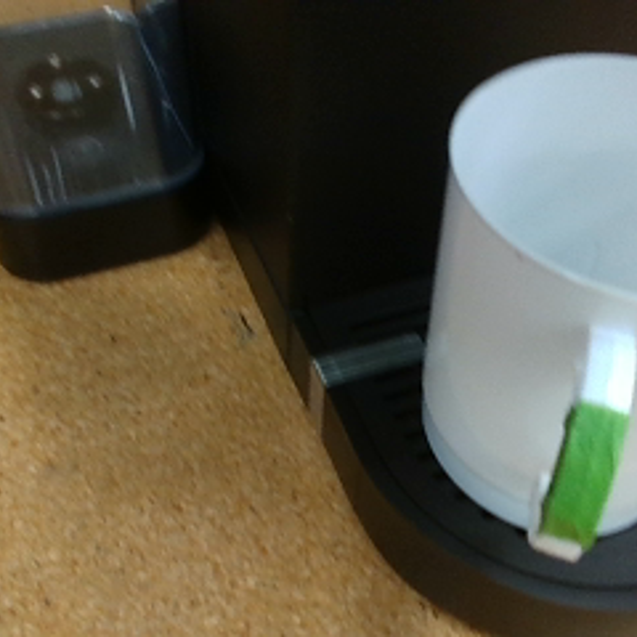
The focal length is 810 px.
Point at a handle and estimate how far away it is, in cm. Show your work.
Position in the image: (569, 497)
Edge pixels: (552, 553), (623, 333)
Apparent size = √((623 − 552)² + (553 − 333)²) = 231 px
Actual size ≈ 3.7 cm
Distance = focal length × actual size / apparent size = 810 × 3.7 / 231 = 13.0 cm
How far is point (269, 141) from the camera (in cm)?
21.1
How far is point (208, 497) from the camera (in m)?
0.230
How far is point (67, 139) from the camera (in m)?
0.255
